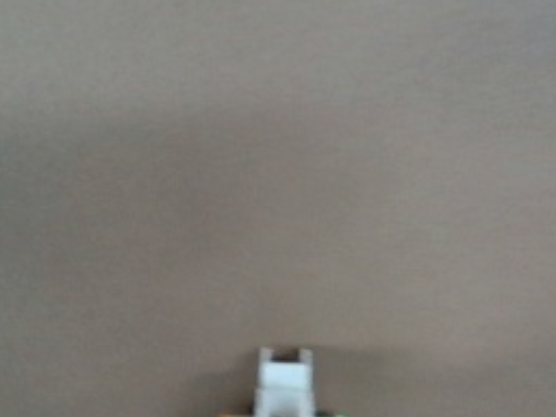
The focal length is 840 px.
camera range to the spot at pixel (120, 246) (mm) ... 190
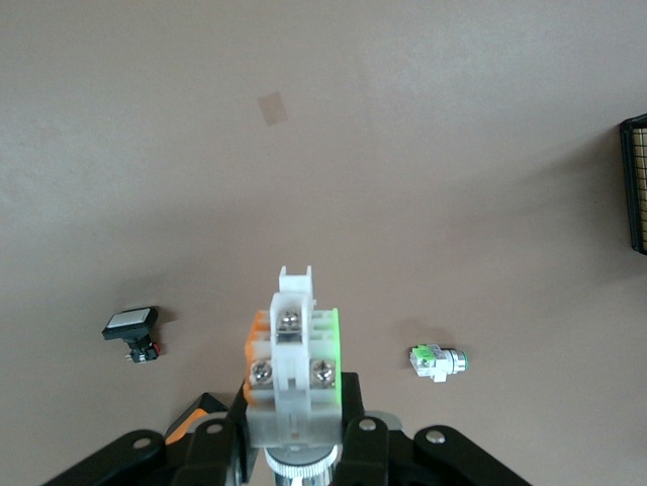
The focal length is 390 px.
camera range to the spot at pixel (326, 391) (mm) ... 120
